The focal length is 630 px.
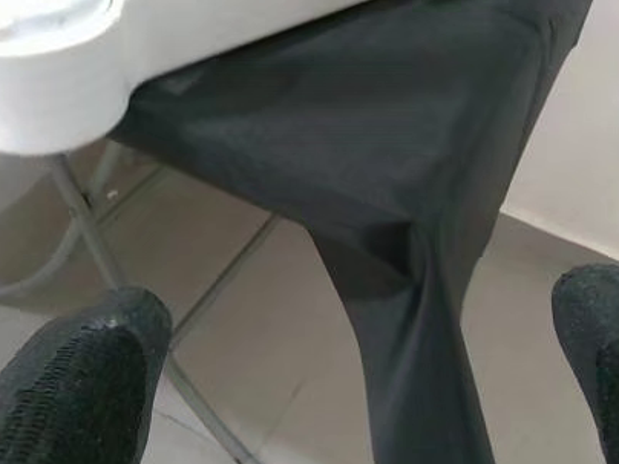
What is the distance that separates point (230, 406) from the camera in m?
0.848

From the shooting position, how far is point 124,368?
8.0cm

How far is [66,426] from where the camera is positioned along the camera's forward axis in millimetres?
68

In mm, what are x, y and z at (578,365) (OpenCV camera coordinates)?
(40, 20, 91)

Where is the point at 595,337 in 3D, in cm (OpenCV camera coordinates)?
(4.0, 1.5, 8.5)

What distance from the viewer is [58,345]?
77mm

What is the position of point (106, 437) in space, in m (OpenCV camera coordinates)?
(-0.024, 0.025, 0.074)

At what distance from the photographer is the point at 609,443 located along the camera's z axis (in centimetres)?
8.3

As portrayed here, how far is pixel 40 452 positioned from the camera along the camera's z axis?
64 millimetres

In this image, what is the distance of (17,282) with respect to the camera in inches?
36.74

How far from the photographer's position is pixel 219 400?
852 millimetres

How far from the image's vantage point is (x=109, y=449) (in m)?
0.074
